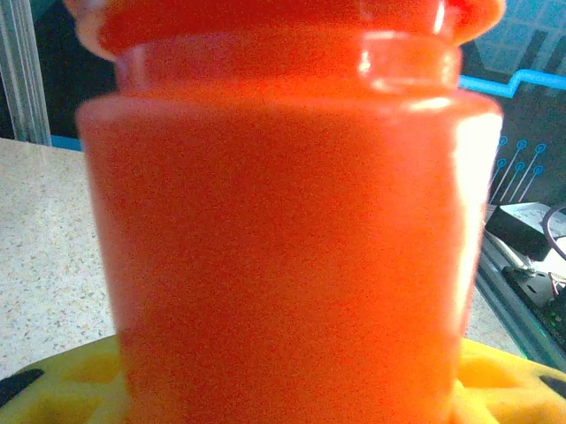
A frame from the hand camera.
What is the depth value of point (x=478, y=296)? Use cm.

41.6

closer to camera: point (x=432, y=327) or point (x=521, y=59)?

point (x=432, y=327)

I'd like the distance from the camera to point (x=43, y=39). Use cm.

52.6

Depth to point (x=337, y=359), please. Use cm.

5.1

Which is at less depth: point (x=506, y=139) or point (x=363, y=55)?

point (x=363, y=55)

